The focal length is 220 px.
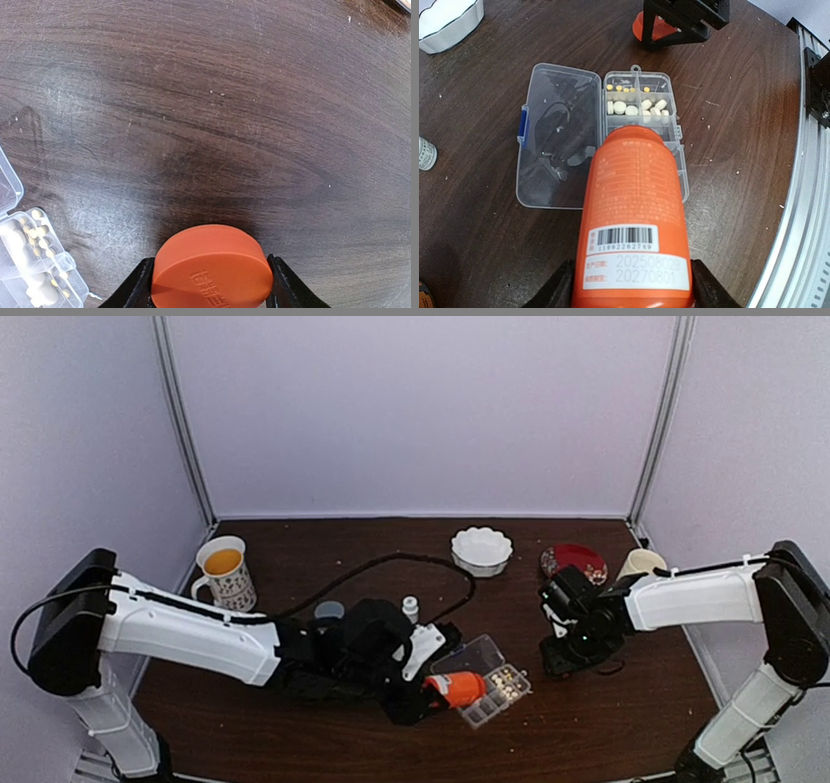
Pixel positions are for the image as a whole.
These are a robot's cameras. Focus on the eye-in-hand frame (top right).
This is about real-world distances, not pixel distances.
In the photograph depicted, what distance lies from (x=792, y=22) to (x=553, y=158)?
600mm

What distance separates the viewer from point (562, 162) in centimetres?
18.1

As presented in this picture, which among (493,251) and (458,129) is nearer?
(493,251)

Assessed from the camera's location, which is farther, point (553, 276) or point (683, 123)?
point (683, 123)

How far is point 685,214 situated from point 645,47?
188 mm

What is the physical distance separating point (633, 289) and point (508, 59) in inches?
10.50

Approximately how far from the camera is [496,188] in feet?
0.548

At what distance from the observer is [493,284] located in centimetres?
14.0

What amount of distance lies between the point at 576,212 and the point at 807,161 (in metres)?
0.279

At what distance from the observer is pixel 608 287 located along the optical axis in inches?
2.48

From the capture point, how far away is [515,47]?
0.219 metres

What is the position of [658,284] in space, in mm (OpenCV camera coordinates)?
(9, 41, 63)

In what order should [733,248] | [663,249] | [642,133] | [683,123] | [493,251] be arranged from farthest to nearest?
[683,123], [733,248], [493,251], [642,133], [663,249]

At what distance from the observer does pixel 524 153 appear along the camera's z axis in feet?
0.590

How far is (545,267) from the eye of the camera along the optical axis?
0.500 ft

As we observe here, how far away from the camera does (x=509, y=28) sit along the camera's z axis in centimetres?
23.1

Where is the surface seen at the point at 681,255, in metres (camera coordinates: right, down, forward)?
(0.019, 0.036, 0.075)
